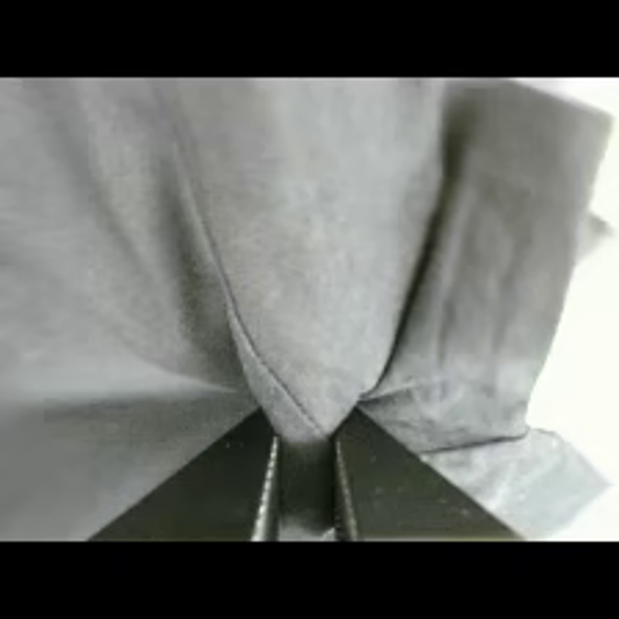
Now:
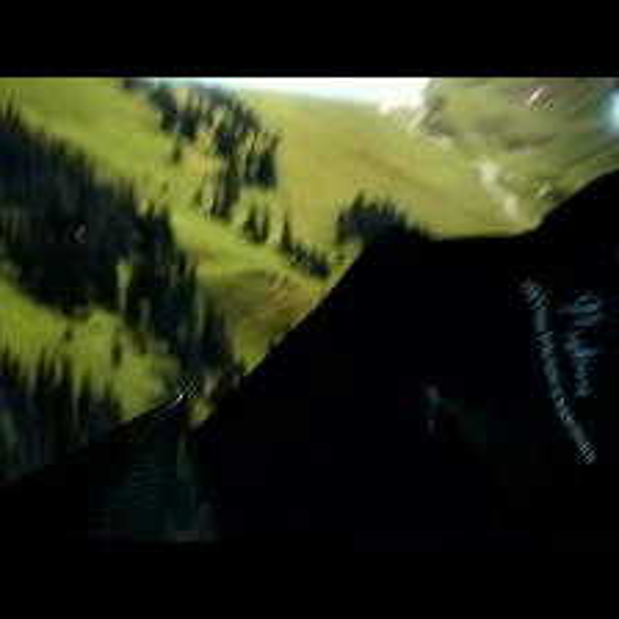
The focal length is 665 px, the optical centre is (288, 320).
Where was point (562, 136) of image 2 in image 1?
out of view
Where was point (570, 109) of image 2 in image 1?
out of view
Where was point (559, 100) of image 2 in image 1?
out of view
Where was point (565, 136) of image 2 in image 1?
out of view
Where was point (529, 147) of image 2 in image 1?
out of view
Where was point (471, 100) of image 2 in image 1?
out of view
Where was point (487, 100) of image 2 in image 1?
out of view
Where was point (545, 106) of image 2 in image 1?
out of view
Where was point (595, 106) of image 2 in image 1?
out of view
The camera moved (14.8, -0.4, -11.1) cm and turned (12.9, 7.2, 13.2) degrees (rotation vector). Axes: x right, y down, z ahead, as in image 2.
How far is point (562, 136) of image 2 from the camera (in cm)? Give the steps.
Match in image 1: out of view, so can't triangulate
Estimated depth ≈ 51.8 cm
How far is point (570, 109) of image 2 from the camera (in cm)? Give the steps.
Match in image 1: out of view, so can't triangulate
Estimated depth ≈ 52.2 cm
